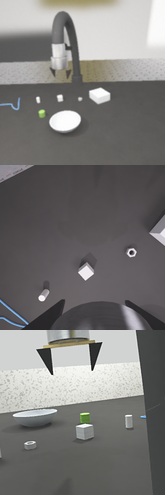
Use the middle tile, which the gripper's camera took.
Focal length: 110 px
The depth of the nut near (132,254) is 0.260 m.
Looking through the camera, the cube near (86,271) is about 0.253 m away.
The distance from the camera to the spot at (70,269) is 0.282 m.
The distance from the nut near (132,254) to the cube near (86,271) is 0.118 m.
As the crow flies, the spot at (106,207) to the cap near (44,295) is 0.252 m.
